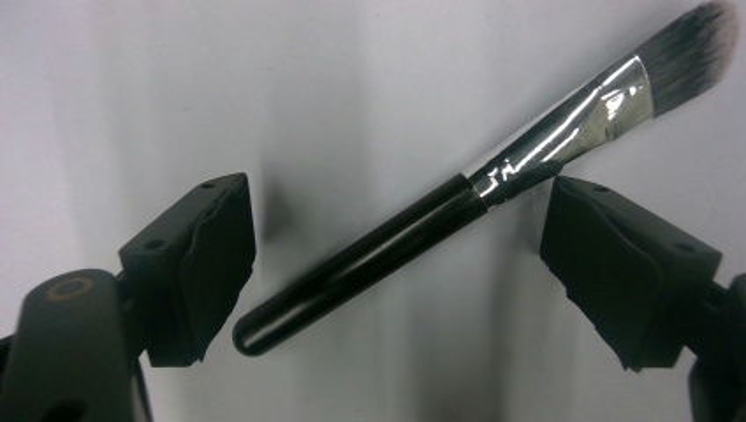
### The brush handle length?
About 7.5 centimeters

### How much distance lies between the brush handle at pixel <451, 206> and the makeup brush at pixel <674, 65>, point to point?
About 6.1 centimeters

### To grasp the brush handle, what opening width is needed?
About 1.1 centimeters

